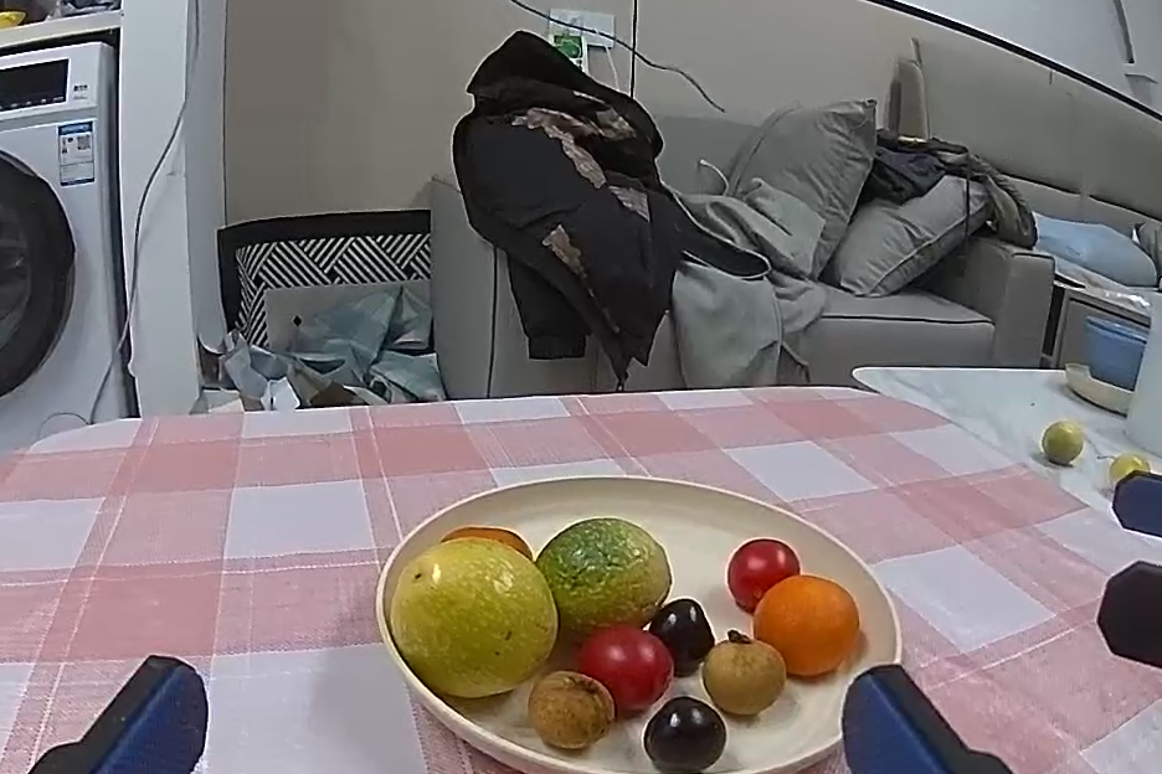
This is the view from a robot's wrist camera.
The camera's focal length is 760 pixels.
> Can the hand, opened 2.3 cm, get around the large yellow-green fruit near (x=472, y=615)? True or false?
false
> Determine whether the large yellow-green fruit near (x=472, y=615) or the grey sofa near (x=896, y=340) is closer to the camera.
the large yellow-green fruit
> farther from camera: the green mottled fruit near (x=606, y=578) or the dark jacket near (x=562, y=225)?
the dark jacket
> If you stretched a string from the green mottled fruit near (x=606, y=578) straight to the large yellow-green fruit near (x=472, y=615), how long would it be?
approx. 5.2 cm
